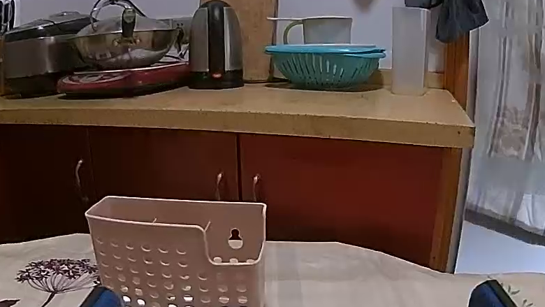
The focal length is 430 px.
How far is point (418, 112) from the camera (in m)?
0.743
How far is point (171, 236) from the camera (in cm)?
39.6
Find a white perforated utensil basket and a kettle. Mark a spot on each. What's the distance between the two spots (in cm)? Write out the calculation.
White perforated utensil basket: at (183, 266), depth ≈ 40.7 cm
Kettle: at (214, 35), depth ≈ 102.2 cm
Gap across the image ≈ 44.1 cm
Depth gap = 102.2 − 40.7 = 61.5 cm
Distance = √(gap across the image² + depth gap²) = √(44.1² + 61.5²) = 75.7 cm
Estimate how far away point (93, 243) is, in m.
0.418
